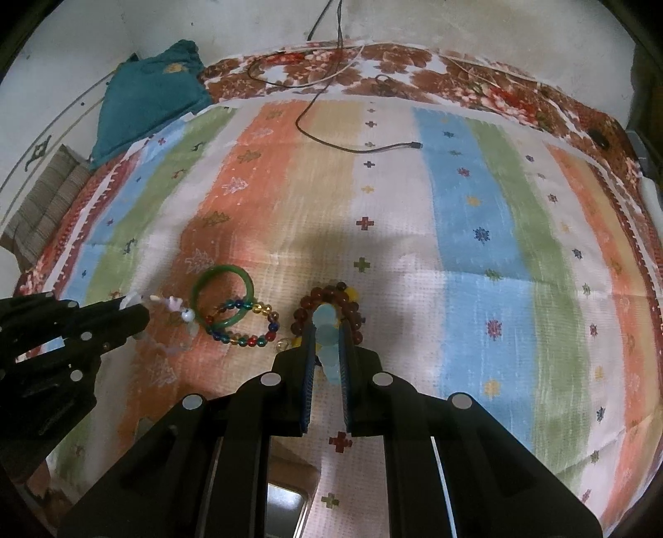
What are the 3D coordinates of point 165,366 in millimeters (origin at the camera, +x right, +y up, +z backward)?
(-172, -99, -211)

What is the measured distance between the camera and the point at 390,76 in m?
0.498

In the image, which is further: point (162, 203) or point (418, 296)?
point (162, 203)

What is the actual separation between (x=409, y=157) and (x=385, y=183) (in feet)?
0.246

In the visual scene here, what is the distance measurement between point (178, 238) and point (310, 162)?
0.214 meters

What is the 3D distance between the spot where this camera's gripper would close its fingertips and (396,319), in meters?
0.116

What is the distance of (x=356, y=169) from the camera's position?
0.335 meters

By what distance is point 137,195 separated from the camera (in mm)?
363

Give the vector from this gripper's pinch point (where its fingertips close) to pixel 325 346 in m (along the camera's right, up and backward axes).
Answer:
(-0.004, 0.000, 0.010)

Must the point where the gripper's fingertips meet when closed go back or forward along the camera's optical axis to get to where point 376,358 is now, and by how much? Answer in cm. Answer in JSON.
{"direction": "back", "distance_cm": 3.4}

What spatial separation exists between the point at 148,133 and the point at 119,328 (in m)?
0.655

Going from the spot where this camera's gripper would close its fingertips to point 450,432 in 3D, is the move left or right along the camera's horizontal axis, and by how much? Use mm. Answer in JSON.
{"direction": "right", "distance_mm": 33}

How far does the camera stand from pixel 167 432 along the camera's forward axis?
1.99 inches

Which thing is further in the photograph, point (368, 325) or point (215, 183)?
point (215, 183)

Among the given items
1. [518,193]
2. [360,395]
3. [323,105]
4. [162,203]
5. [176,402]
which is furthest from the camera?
[323,105]

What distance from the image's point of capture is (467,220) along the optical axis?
277 mm

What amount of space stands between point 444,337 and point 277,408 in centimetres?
19.0

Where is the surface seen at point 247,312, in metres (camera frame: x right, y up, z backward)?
(-0.084, -0.041, -0.245)

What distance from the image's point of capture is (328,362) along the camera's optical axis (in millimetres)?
125

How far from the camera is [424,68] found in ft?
1.639

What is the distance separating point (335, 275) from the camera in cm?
25.7

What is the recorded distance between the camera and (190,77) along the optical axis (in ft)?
1.731

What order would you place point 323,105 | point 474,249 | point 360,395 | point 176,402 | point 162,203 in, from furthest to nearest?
1. point 323,105
2. point 162,203
3. point 474,249
4. point 176,402
5. point 360,395

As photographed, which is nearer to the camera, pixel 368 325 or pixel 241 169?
pixel 368 325

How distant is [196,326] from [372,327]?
0.587ft

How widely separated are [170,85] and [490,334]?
91.8cm

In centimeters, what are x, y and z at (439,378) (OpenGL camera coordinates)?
(9.7, -9.5, -19.7)
